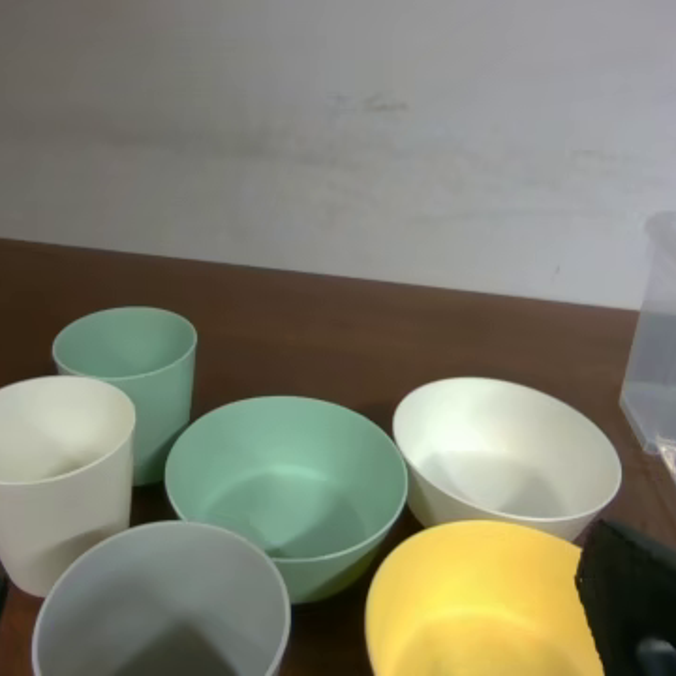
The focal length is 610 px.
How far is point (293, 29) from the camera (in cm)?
53.6
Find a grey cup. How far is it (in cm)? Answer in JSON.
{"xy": [168, 603], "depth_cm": 22.7}
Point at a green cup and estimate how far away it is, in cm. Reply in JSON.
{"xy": [284, 468], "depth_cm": 36.6}
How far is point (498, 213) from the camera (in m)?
0.579
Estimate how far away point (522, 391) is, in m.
0.377
